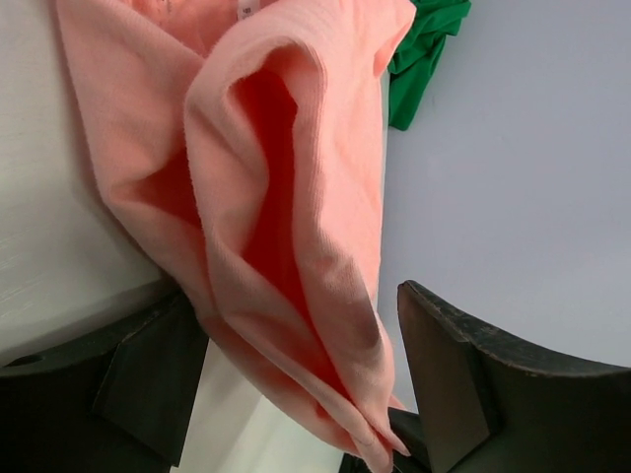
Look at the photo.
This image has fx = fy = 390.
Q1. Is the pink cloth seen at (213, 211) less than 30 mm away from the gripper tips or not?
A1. no

